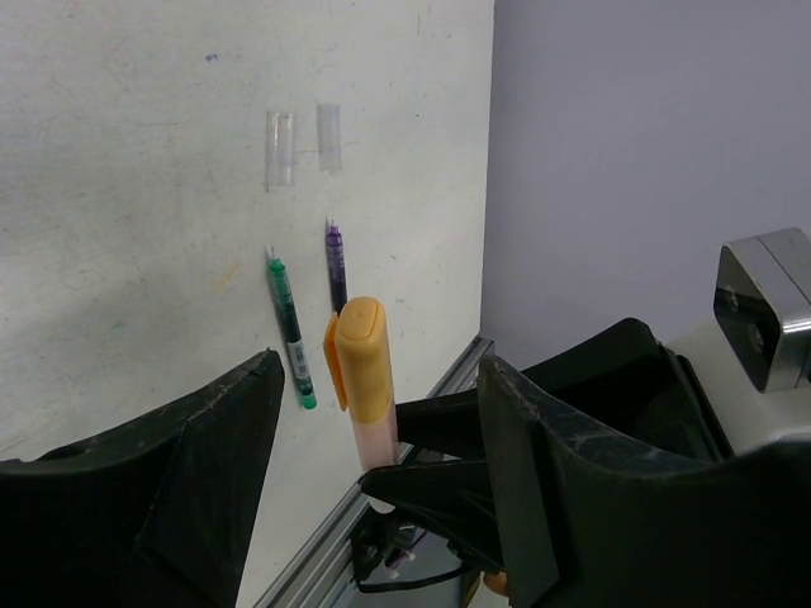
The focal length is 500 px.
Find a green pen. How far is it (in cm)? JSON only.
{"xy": [276, 272], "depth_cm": 29.3}
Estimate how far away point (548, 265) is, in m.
0.663
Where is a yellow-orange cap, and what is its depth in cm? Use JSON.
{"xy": [356, 342], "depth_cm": 14.9}
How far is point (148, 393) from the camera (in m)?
0.235
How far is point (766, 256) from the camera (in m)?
0.163
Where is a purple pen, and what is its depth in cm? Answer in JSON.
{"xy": [333, 234], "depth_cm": 33.7}
